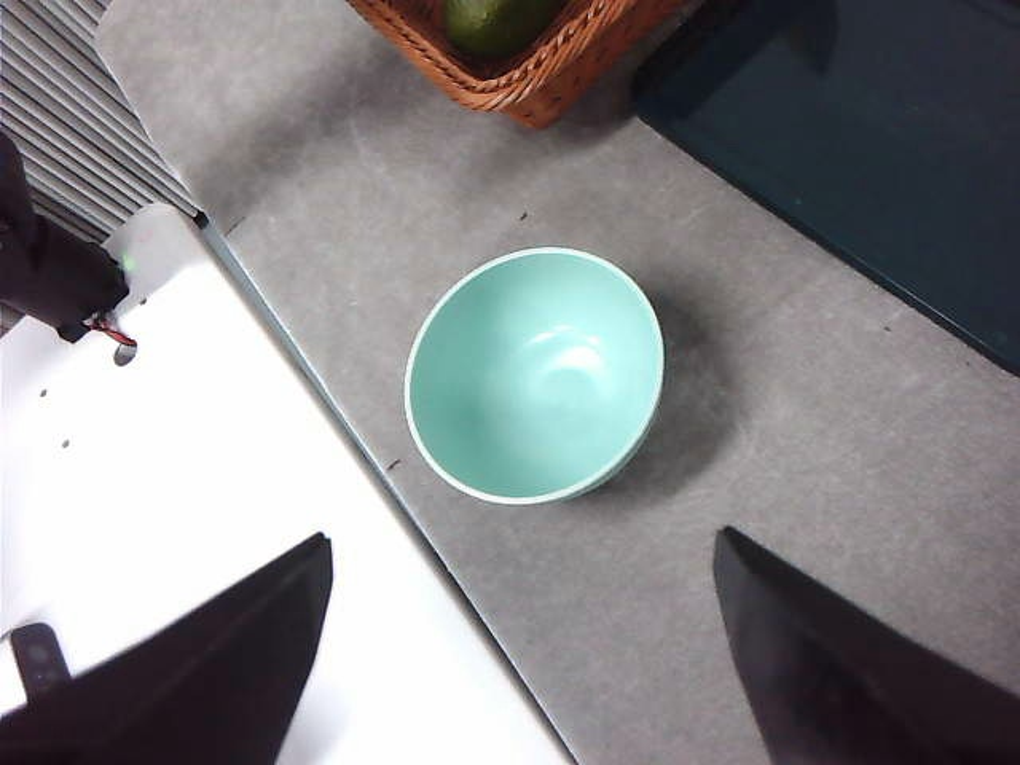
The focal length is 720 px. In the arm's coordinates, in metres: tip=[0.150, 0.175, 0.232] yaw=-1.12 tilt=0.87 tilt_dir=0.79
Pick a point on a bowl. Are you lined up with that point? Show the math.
Bowl: pixel (534, 375)
Spot straight below the gripper: (704, 650)
Error right in the image ≈ -0.071 m
Error up in the image ≈ 0.134 m
Image right, in the arm's axes = (cos(yaw), sin(yaw)) = (cos(-1.12), sin(-1.12)) = (0.436, -0.900)
Image up, in the arm's axes = (-sin(yaw), cos(yaw)) = (0.900, 0.436)
Move = error right × image right + error up × image up = -0.071 × (0.436, -0.900) + 0.134 × (0.900, 0.436) = (0.090, 0.122) m
Target = tip + move = (0.150, 0.175) + (0.090, 0.122) = (0.240, 0.297) m
Length of the move = √(0.090² + 0.122²) = 0.152 m
Lined up (within 0.02 m)? 0.152 ≥ 0.02, so no
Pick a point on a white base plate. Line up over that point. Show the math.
White base plate: pixel (192, 477)
Spot straight below the gripper: (704, 650)
Error right in the image ≈ -0.288 m
Error up in the image ≈ 0.103 m
Image right, in the arm's axes = (cos(yaw), sin(yaw)) = (cos(-1.12), sin(-1.12)) = (0.436, -0.900)
Image up, in the arm's axes = (-sin(yaw), cos(yaw)) = (0.900, 0.436)
Move = error right × image right + error up × image up = -0.288 × (0.436, -0.900) + 0.103 × (0.900, 0.436) = (-0.033, 0.304) m
Target = tip + move = (0.150, 0.175) + (-0.033, 0.304) = (0.117, 0.479) m
Length of the move = √((-0.033)² + 0.304²) = 0.306 m
Lined up already (within 0.02 m)? 0.306 ≥ 0.02, so no
